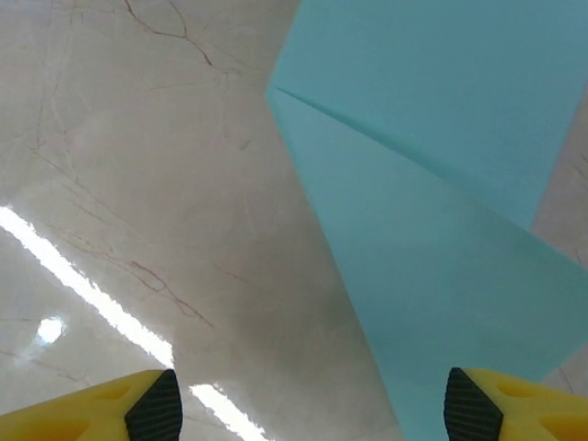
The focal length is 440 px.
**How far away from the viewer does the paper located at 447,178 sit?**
Approx. 14.1 centimeters

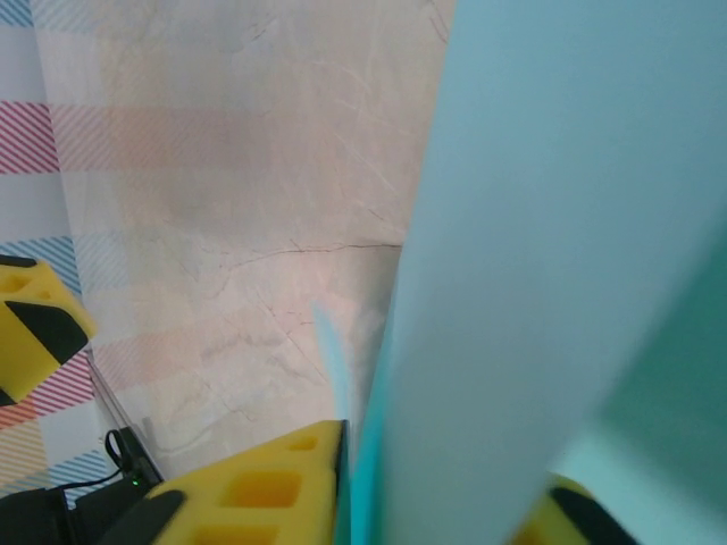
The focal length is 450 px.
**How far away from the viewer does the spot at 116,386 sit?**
Approx. 52.6 centimeters

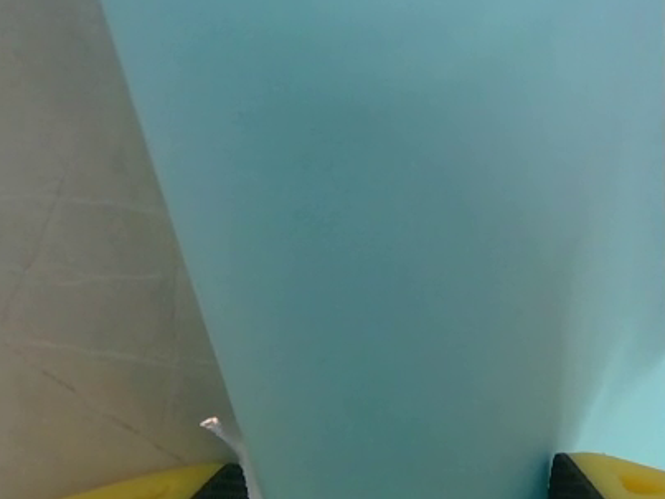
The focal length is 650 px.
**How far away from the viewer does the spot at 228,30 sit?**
Approx. 7.3 centimeters

